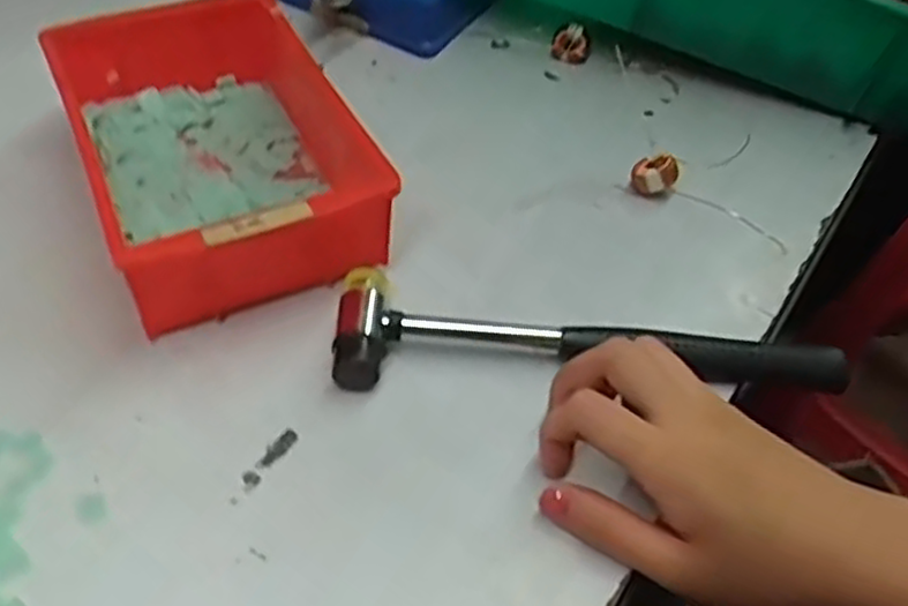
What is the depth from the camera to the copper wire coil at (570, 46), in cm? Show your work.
Edge pixels: (570, 22), (570, 64)
Actual size across the line of sight ≈ 2.9 cm
Size in the image = 64 − 22 = 42 px
Focal length ≈ 840 px
Depth = focal length × actual size / size in the image = 840 × 2.9 / 42 = 58.0 cm
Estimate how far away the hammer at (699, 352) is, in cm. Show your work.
Edge pixels: (331, 349), (840, 349)
Actual size across the line of sight ≈ 23.7 cm
Size in the image = 840 − 331 = 509 px
Depth = focal length × actual size / size in the image = 840 × 23.7 / 509 = 39.1 cm
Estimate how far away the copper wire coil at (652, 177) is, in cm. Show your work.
Edge pixels: (630, 174), (679, 174)
Actual size across the line of sight ≈ 2.9 cm
Size in the image = 679 − 630 = 49 px
Depth = focal length × actual size / size in the image = 840 × 2.9 / 49 = 49.7 cm
